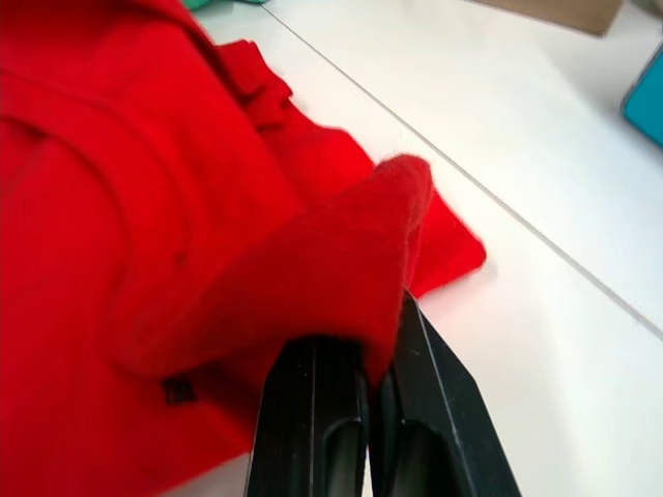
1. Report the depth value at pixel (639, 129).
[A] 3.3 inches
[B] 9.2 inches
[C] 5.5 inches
[B] 9.2 inches
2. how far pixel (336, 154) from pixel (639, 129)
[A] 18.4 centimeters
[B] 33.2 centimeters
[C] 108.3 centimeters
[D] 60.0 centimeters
[A] 18.4 centimeters
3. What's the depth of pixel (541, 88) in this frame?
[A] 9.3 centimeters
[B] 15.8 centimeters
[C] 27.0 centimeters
[C] 27.0 centimeters
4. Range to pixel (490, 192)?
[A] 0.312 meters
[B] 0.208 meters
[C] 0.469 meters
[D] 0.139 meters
[B] 0.208 meters
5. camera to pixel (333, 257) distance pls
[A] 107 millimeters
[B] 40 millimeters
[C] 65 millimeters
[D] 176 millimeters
[C] 65 millimeters
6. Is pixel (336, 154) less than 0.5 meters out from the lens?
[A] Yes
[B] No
[A] Yes
